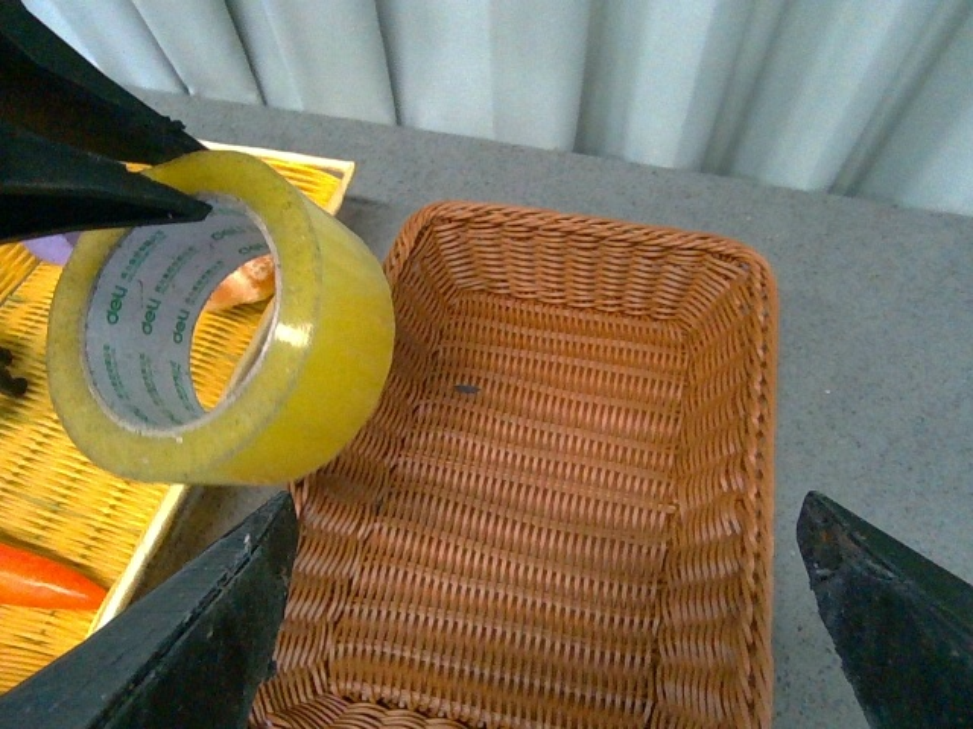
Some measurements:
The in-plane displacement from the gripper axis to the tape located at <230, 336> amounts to 195 mm to the left and 127 mm down.
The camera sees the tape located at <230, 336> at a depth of 436 mm.
